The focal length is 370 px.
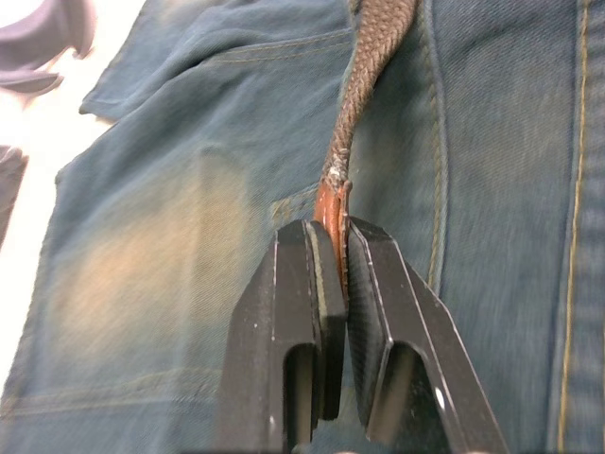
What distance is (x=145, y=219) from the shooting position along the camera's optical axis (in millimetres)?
202

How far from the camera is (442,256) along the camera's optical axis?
10.4 cm

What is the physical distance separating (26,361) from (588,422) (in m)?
0.268

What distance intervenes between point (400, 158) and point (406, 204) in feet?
0.051

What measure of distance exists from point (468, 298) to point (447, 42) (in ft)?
0.243

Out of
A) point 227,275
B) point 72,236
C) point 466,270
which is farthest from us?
point 72,236

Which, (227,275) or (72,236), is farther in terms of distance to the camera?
(72,236)

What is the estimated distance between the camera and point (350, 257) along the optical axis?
7.9 cm

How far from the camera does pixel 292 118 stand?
16.4 centimetres

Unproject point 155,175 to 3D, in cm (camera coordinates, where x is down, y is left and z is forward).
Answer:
(-2.8, 8.2, 20.6)

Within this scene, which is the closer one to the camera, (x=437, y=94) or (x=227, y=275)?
(x=437, y=94)

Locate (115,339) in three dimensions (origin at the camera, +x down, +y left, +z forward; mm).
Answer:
(57, 94, 186)

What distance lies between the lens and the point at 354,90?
0.098 metres

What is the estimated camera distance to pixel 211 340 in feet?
0.502

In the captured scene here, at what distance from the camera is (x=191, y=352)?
6.10 inches

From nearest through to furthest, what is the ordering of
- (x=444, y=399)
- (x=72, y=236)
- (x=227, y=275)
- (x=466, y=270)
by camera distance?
(x=444, y=399) < (x=466, y=270) < (x=227, y=275) < (x=72, y=236)

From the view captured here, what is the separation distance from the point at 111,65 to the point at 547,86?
0.949ft

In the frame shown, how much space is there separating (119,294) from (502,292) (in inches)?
7.09

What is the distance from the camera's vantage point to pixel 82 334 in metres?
0.203

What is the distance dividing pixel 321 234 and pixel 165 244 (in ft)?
0.422

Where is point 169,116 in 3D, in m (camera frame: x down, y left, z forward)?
(-0.059, 0.073, 0.203)

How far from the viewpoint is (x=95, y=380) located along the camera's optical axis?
7.32 inches

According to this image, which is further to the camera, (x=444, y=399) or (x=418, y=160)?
(x=418, y=160)
